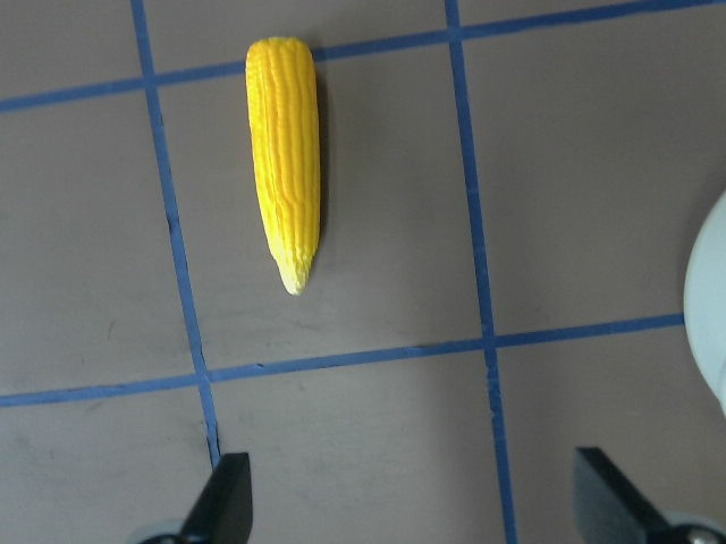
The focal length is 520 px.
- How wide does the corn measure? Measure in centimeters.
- About 4.9 cm
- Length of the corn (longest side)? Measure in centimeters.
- About 19.2 cm
